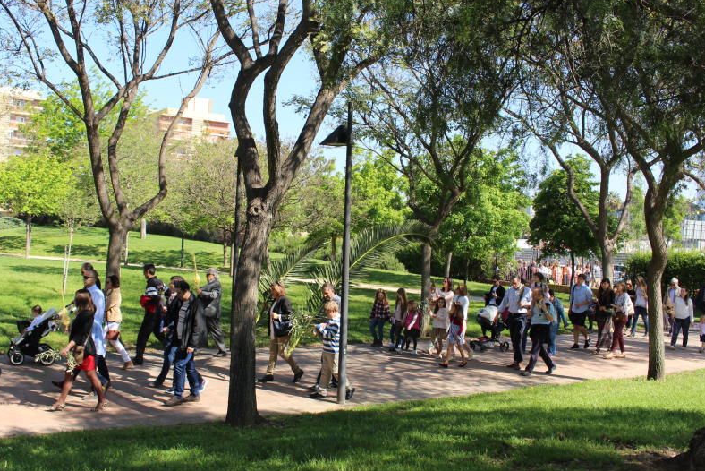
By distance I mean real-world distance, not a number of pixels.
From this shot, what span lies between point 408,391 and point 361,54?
5235 millimetres

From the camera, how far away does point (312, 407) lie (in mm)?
9780

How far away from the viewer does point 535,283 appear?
540 inches

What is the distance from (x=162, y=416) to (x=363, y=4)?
555cm

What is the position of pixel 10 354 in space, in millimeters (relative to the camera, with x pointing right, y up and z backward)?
(-5614, -1945, -11601)

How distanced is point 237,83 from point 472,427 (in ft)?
15.6

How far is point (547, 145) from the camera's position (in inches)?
502

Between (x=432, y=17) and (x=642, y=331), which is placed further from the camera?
(x=642, y=331)

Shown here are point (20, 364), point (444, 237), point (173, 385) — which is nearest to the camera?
point (173, 385)

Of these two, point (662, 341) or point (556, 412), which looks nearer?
point (556, 412)

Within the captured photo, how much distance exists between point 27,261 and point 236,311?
32.2 m

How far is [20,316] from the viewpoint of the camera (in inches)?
652

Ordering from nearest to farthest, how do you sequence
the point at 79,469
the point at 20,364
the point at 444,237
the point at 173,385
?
the point at 79,469 < the point at 173,385 < the point at 20,364 < the point at 444,237

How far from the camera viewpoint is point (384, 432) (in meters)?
7.37

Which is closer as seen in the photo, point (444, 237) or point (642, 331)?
point (642, 331)

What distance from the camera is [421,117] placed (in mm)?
9227

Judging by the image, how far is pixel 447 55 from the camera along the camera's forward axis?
29.5 feet

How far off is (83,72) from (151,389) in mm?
6480

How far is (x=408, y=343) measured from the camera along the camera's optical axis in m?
15.6

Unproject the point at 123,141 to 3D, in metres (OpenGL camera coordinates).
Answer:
(-13.05, 5.32, -40.57)

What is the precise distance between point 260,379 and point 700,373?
785cm

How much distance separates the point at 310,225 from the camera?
1220 inches

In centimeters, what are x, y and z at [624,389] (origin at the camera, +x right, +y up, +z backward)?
(403, -228, -1082)
